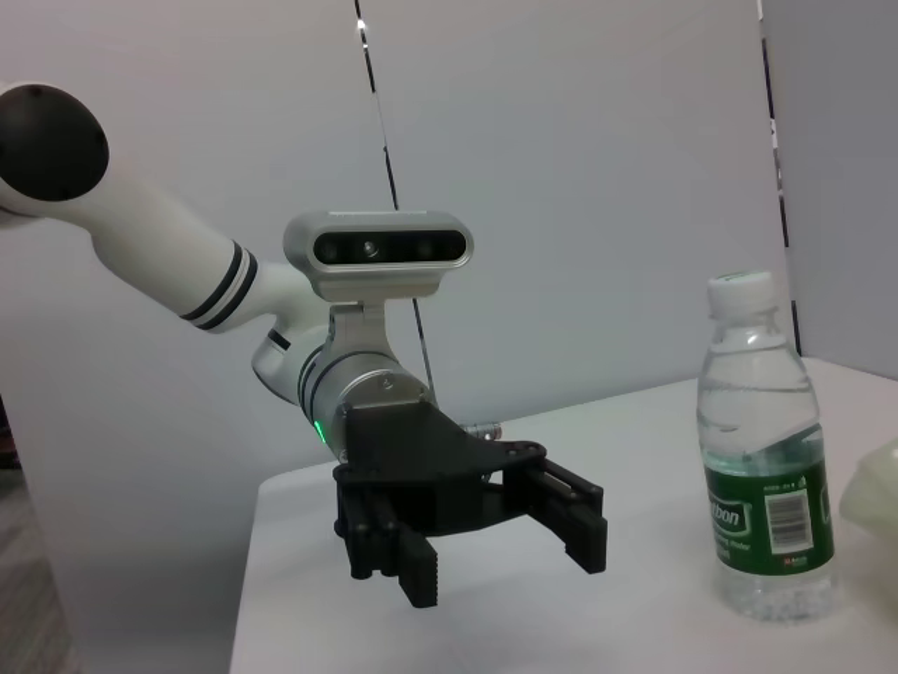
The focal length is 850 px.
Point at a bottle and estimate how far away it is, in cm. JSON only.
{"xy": [765, 464], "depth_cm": 41.9}
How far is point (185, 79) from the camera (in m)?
0.810
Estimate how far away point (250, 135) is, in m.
0.828
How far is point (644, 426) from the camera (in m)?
0.791
